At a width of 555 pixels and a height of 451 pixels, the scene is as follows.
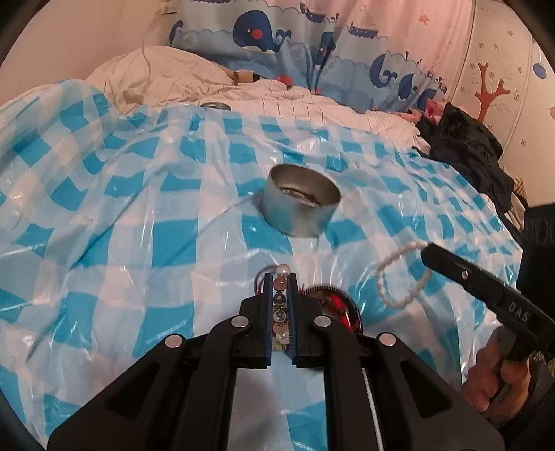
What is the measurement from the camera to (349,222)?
0.992 feet

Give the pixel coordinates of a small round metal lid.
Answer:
(216,106)

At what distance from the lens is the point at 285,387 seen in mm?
129

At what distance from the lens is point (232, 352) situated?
67mm

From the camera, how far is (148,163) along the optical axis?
0.870ft

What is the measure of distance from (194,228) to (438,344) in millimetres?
316

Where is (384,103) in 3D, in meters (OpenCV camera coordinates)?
(0.622, -0.705, 0.963)

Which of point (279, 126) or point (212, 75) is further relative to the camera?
point (212, 75)

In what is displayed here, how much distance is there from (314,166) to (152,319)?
401 millimetres

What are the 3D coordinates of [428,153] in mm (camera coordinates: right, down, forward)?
(703, -332, 757)

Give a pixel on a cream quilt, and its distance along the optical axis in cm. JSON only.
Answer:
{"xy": [167, 76], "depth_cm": 59.5}

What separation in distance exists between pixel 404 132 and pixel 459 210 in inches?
21.69

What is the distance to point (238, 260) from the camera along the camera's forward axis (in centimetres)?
21.7

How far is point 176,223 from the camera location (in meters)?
0.22

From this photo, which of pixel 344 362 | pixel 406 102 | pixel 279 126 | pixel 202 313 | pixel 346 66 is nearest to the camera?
pixel 344 362

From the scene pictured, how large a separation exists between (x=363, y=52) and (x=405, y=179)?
81.6 cm

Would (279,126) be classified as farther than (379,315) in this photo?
Yes

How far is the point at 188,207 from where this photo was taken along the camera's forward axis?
0.24 meters

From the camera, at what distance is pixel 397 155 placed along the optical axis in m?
0.60
